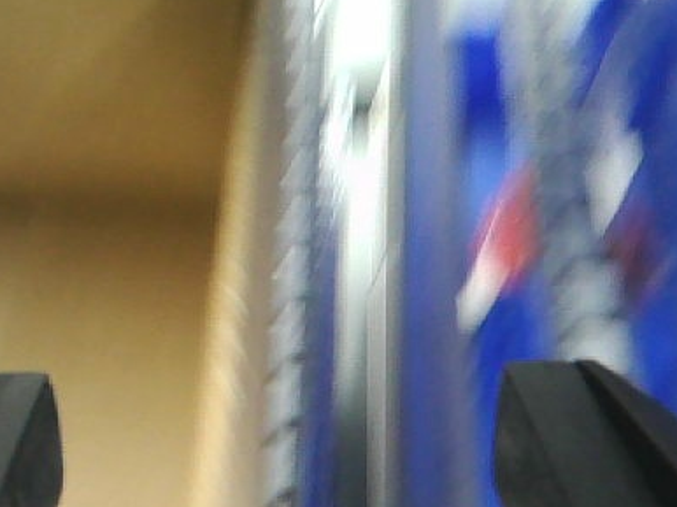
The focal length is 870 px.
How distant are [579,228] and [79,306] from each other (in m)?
0.272

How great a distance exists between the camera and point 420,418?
0.415 m

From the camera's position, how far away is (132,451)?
0.394 m

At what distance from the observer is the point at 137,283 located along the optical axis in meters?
0.445

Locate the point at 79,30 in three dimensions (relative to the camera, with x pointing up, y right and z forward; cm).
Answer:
(9.8, -11.3, 36.5)

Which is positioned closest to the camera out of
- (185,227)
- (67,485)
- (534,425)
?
(534,425)

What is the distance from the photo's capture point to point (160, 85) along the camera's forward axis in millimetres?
391

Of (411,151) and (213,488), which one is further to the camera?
(411,151)

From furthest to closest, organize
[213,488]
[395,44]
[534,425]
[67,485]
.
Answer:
[395,44], [67,485], [213,488], [534,425]

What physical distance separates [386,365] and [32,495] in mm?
346

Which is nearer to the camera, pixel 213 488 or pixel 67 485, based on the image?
pixel 213 488

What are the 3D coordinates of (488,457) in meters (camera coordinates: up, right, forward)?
(-0.090, 0.066, 0.402)

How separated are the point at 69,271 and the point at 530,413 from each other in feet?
1.247

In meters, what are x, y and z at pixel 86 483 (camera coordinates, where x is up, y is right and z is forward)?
(-0.101, -0.111, 0.384)

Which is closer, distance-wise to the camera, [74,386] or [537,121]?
[74,386]

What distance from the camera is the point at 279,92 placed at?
283 millimetres

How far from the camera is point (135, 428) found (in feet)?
1.311

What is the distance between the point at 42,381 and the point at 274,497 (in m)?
0.235

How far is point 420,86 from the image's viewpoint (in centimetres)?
55.1

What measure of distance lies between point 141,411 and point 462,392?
0.151 m

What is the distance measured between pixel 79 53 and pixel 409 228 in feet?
0.679

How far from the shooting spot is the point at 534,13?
1.991ft

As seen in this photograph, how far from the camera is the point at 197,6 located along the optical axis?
0.355m
